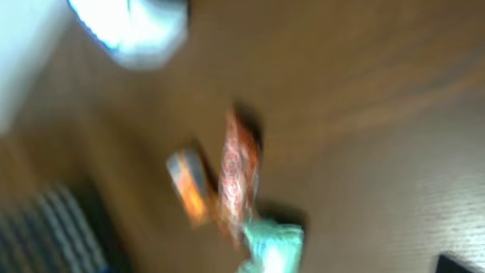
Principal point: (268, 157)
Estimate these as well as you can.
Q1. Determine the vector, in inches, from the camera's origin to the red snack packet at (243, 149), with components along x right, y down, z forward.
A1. (-1.1, -0.3, 15.7)

